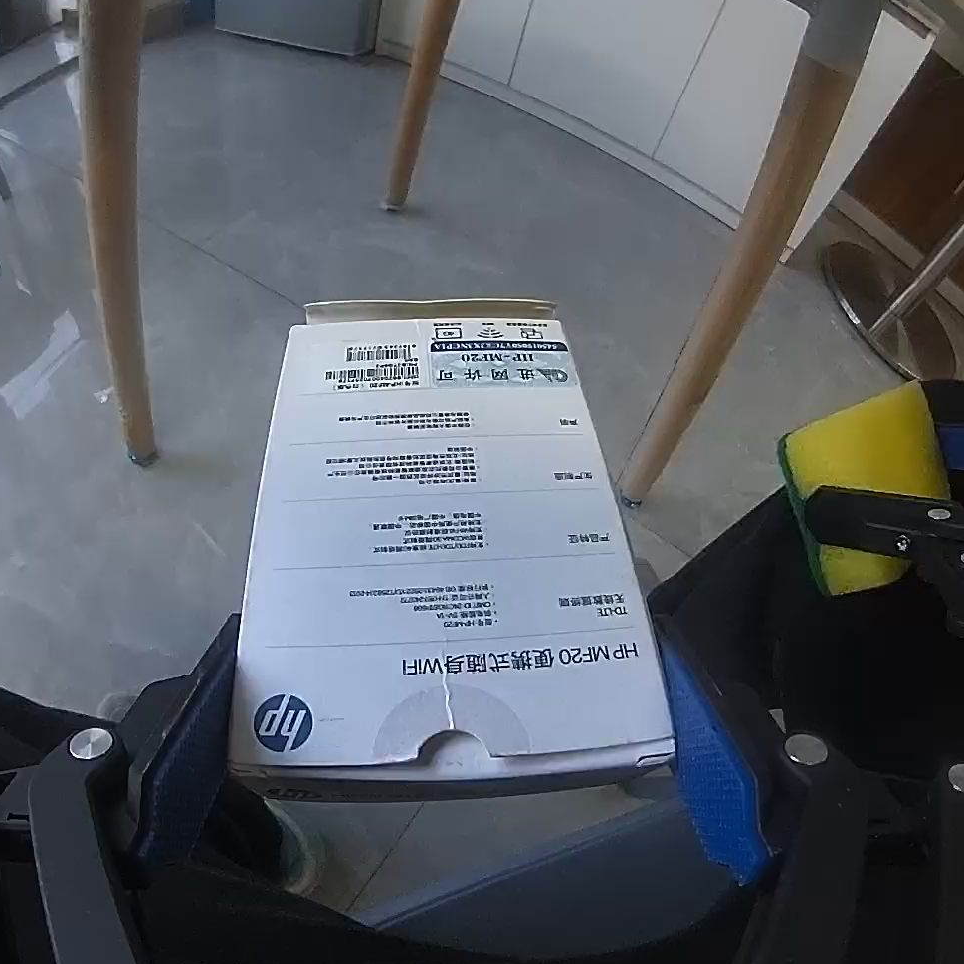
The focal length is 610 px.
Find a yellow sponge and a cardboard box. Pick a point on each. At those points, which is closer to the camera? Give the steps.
Yellow sponge: at (878, 445), depth ~ 15.8 cm
Cardboard box: at (448, 624), depth ~ 10.3 cm
Compare the depths: 10.3 < 15.8
Answer: cardboard box
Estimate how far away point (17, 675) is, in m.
0.574
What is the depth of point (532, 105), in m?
1.289
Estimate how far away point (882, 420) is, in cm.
16.3
